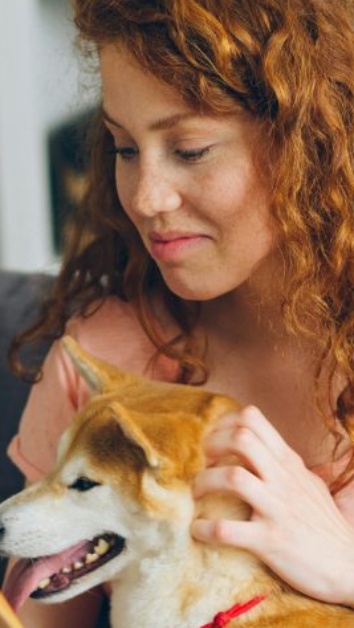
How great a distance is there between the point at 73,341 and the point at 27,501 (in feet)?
0.63

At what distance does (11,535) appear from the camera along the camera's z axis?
1.29 meters

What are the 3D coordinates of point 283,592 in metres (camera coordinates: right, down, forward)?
(0.10, 0.25, 1.30)

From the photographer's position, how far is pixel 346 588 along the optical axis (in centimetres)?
125

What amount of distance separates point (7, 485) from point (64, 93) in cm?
125

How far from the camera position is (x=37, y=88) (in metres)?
2.66

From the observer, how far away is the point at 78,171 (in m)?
2.69

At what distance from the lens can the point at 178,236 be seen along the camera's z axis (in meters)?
1.36

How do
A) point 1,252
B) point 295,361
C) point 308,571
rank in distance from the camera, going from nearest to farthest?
1. point 308,571
2. point 295,361
3. point 1,252

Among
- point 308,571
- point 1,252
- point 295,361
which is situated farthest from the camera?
point 1,252

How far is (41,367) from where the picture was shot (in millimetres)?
1628

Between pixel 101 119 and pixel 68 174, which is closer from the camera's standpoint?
pixel 101 119

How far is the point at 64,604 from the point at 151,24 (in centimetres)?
59

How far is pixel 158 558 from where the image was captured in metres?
1.32

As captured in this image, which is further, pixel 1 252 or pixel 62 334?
pixel 1 252

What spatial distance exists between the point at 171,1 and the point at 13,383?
1.99ft

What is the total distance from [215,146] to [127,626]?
1.49 feet

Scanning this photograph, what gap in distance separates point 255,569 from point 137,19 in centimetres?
51

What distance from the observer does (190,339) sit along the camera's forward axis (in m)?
1.52

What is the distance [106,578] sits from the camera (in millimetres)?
1342

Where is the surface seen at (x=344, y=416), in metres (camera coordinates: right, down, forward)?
(0.16, 0.10, 1.38)

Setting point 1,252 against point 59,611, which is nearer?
point 59,611

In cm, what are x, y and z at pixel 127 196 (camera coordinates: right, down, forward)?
(-5, -11, 140)
